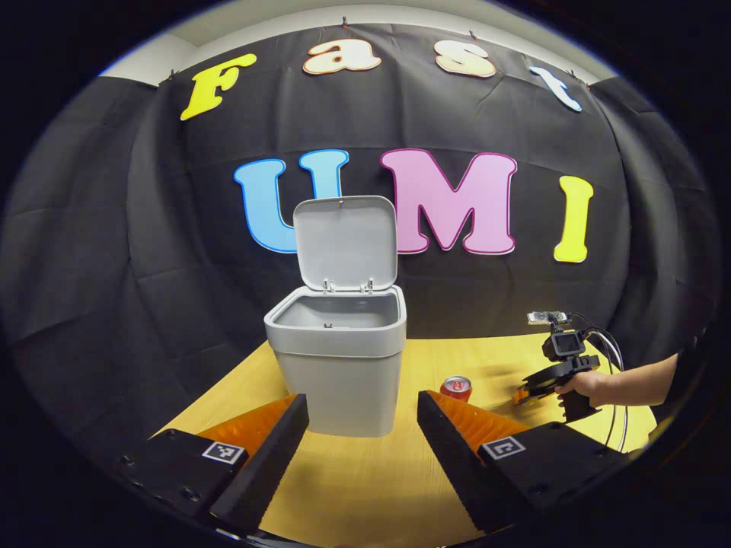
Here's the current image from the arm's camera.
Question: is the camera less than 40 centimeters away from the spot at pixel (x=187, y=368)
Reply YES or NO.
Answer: NO

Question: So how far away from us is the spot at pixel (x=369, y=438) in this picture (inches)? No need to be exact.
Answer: That's 15 inches.

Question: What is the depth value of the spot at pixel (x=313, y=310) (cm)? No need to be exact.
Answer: It's about 51 centimeters away.

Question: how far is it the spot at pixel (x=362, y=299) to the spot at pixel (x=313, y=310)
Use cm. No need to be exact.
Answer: Around 11 centimeters.

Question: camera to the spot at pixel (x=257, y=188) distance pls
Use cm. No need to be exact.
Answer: Close to 60 centimeters.

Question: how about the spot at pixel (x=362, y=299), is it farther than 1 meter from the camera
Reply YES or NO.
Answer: NO

